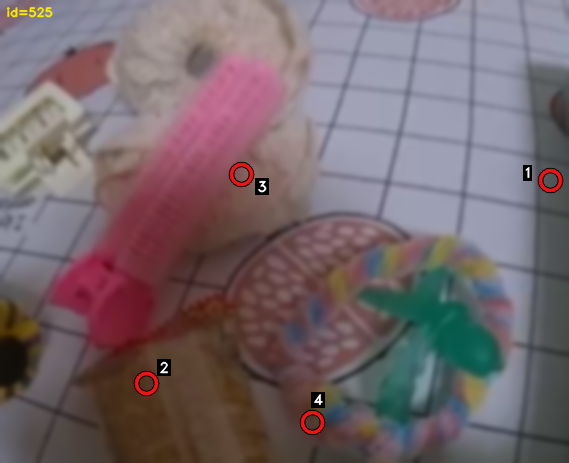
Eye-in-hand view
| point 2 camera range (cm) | 13.9 |
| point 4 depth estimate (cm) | 13.4 |
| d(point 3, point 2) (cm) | 8.4 |
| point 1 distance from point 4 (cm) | 13.8 |
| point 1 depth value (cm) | 19.6 |
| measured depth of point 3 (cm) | 19.2 |
